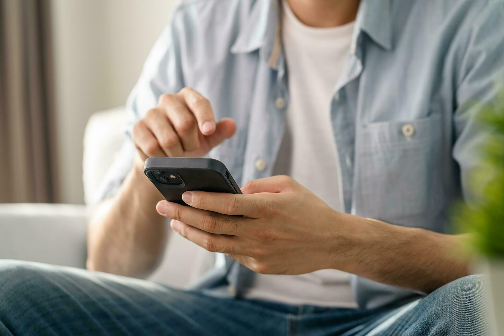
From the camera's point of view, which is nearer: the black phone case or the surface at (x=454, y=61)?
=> the black phone case
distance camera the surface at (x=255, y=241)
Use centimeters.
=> 78.6 centimeters
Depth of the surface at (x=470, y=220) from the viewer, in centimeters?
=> 47.3 centimeters
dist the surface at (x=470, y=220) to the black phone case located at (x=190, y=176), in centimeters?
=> 32.4 centimeters
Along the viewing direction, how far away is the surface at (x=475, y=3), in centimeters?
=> 102.2 centimeters
